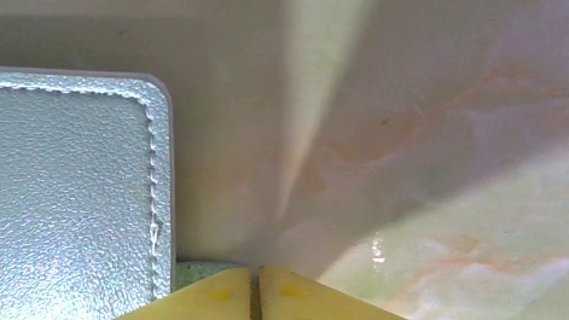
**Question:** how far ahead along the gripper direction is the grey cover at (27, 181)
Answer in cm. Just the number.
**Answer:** 0.7

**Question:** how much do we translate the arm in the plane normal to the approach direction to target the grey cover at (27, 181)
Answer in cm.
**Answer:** left: 4.4, up: 2.1

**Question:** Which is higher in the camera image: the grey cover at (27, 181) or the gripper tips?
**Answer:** the grey cover at (27, 181)

